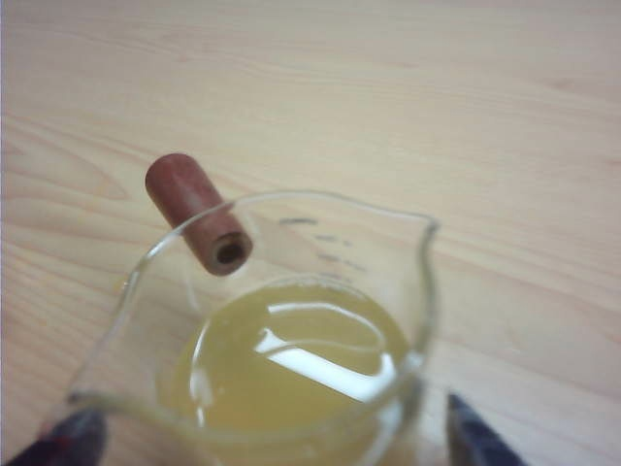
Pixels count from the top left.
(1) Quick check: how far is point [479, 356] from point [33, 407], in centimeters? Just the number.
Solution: 12.9
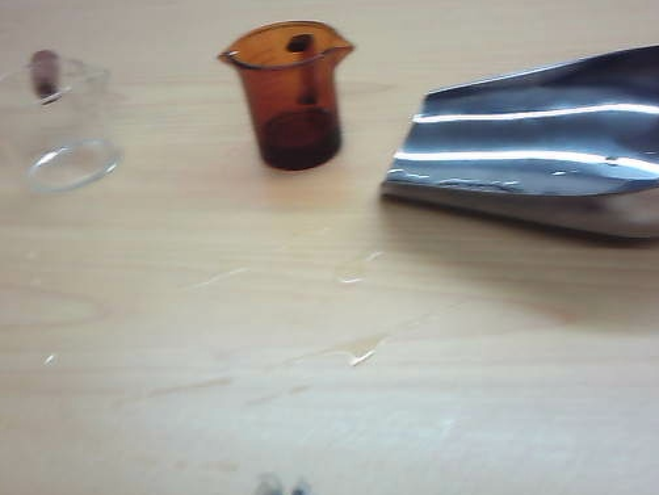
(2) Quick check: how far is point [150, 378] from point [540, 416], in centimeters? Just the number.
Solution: 15.1
